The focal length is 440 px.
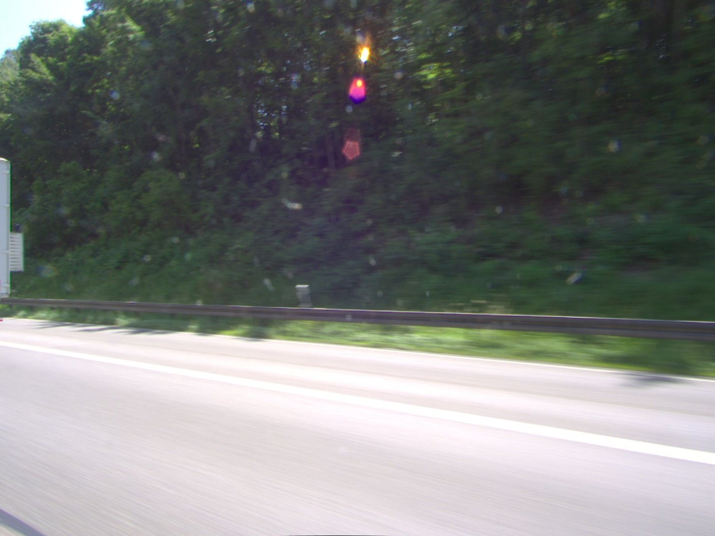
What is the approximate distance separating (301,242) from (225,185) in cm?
863

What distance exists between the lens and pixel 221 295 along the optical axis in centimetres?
1681

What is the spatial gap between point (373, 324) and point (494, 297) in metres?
3.83

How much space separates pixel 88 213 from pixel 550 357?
3044 cm

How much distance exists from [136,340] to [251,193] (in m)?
15.4

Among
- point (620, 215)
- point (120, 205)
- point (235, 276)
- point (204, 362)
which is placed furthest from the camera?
point (120, 205)

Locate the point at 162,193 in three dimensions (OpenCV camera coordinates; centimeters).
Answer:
(-1080, -397, 2384)

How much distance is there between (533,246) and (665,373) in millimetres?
6627

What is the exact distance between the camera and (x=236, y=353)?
907 cm

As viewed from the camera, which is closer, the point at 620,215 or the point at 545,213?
the point at 620,215

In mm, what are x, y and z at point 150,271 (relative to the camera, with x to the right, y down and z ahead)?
(-10198, 184, 21072)

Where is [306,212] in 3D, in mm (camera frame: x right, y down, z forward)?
(-2752, -2832, 23412)

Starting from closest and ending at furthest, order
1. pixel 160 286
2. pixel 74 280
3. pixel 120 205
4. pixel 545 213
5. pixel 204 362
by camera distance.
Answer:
pixel 204 362 < pixel 545 213 < pixel 160 286 < pixel 74 280 < pixel 120 205

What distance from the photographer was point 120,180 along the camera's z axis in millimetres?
28967

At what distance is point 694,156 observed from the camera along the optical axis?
13.3m

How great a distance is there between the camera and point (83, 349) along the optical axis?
30.8 ft

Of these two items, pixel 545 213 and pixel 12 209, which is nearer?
pixel 12 209

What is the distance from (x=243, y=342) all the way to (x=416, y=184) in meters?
10.9

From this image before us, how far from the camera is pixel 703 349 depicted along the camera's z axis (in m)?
8.31

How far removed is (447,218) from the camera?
17.7 metres

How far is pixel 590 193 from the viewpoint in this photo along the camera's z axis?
1636cm

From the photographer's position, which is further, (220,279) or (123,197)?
(123,197)

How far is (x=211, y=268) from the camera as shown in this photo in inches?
767
